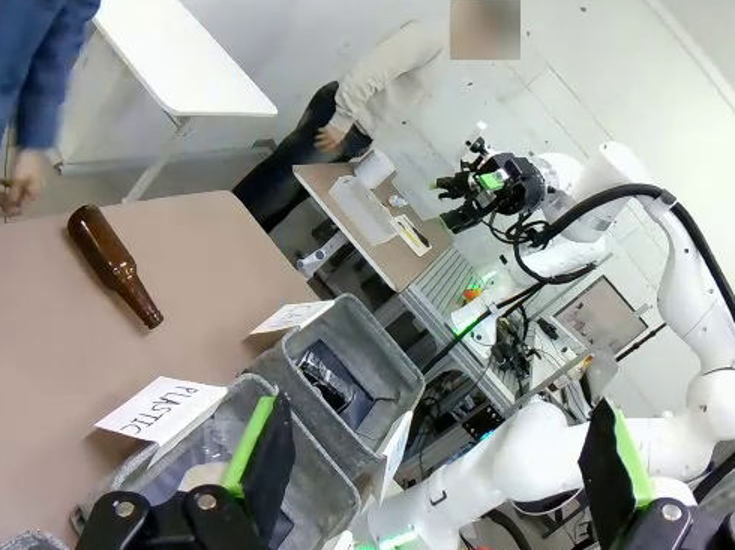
farther-by the point at (525, 128) vs the point at (527, 343):
0.79 m
shallower of the point at (530, 99) and the point at (468, 348):
The point at (468, 348)
farther target (the point at (615, 18), the point at (488, 382)):
The point at (615, 18)
